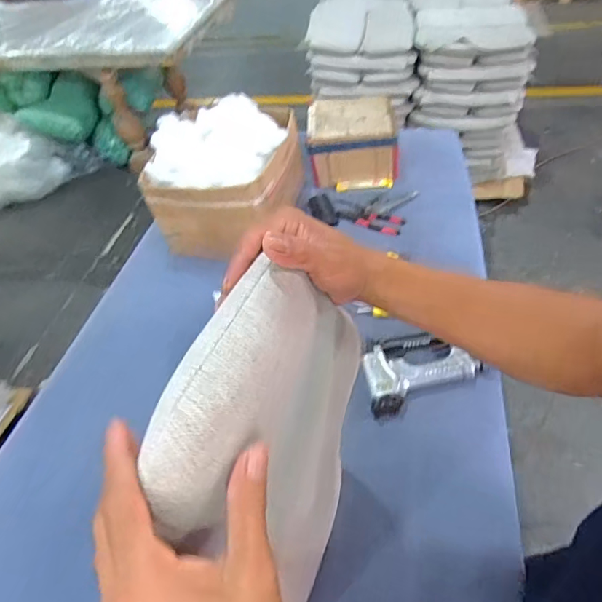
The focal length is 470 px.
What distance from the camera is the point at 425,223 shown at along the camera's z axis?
1.005 meters

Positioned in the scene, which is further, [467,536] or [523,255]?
[523,255]

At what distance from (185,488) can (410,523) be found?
0.467 meters

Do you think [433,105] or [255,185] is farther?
[433,105]

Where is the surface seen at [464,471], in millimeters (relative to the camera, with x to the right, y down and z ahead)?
(228, 232, 656)

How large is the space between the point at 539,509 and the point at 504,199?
53.15 inches

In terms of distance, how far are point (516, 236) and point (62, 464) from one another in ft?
5.822

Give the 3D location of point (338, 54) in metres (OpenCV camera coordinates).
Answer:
(0.153, -0.998, 1.773)

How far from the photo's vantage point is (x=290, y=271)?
322 millimetres

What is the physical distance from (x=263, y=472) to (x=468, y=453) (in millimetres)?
484

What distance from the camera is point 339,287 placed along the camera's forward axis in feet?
1.187

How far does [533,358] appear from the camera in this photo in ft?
1.229

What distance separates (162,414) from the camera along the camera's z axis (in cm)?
26.4

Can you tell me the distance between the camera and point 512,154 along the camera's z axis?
80.61 inches

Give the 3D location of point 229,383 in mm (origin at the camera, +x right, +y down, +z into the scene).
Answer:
(-38, 44, 274)

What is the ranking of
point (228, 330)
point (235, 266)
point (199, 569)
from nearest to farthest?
point (199, 569)
point (228, 330)
point (235, 266)

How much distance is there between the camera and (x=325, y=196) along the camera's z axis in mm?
1088

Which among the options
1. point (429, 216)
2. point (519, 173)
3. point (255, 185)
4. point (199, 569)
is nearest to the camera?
point (199, 569)

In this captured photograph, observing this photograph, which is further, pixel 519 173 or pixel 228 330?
pixel 519 173

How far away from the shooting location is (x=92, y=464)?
0.865 m

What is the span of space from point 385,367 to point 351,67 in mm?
1488

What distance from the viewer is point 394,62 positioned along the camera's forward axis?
5.674 feet

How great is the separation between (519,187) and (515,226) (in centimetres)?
26.2
